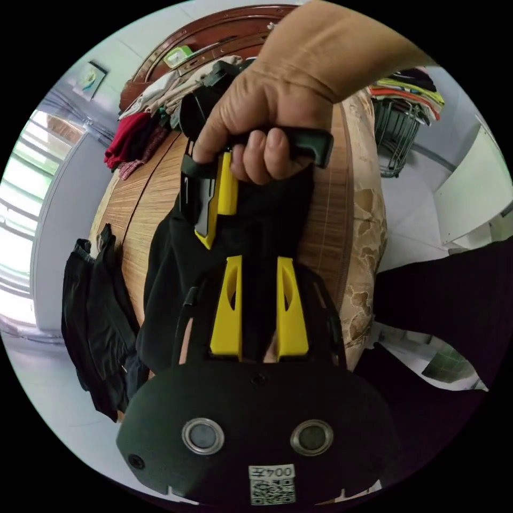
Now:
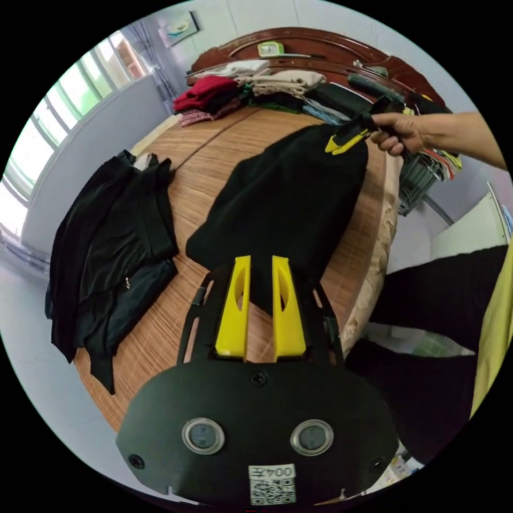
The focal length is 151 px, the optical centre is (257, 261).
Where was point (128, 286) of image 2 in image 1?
[126, 370]
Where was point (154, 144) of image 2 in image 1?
[108, 208]
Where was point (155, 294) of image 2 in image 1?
[144, 377]
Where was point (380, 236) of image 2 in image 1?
[351, 286]
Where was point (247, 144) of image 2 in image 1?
[168, 190]
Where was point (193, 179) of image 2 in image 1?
[134, 256]
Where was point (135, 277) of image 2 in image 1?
[127, 365]
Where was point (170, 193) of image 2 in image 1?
[124, 274]
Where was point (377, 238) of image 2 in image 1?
[345, 291]
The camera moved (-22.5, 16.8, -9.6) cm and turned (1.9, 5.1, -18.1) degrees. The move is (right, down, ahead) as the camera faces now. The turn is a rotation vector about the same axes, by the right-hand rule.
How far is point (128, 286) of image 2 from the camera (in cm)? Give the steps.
Same point in image 1: (126, 370)
Lens distortion: too large to triangulate
Estimated depth: about 37.5 cm
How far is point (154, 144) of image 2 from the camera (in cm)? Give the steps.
Same point in image 1: (108, 208)
Lens distortion: too large to triangulate
Estimated depth: about 76.0 cm
